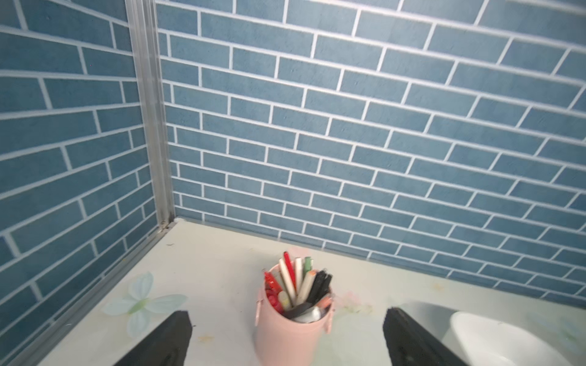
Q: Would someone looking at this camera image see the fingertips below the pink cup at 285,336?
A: No.
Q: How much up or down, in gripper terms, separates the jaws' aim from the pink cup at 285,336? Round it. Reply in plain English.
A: 16 cm down in the tool frame.
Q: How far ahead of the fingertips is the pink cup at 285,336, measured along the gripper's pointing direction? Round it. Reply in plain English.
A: 9 cm.
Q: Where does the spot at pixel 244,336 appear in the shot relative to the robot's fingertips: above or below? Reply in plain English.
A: In the shot, the spot at pixel 244,336 is below the robot's fingertips.
